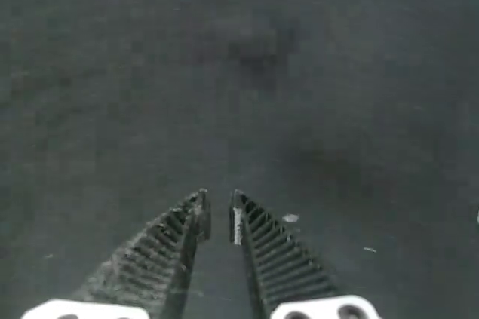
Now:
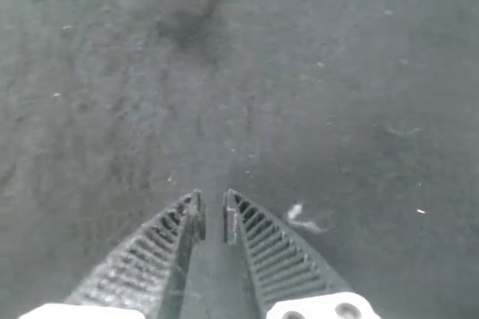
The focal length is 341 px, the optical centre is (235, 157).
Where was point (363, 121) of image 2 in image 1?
[349, 169]
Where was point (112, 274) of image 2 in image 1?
moved
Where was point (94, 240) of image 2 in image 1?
[125, 185]
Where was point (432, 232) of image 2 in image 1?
[361, 258]
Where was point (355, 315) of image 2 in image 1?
on the gripper
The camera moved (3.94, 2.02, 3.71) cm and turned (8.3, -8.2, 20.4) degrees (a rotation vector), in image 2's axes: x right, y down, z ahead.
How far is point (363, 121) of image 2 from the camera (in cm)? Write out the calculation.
In image 1: (349, 169)
Lens distortion: small
Corrected for the turn = (349, 169) rotated by (-8.3, 8.2, -20.4) degrees = (412, 168)
Disparity in x = 412 - 363 = 49 px
Pixels from centre = 412 - 235 = 177 px
Depth = (focal length * move right - pixels from centre * move ahead) / disparity = (341 * 3.94 - 177 * 3.71) / 49 = (1343.54 - 656.67) / 49 = 686.87 / 49 = 14.0 cm
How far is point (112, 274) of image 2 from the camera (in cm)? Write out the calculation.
In image 1: it moved, so can't triangulate
Estimated depth ~ 8.7 cm
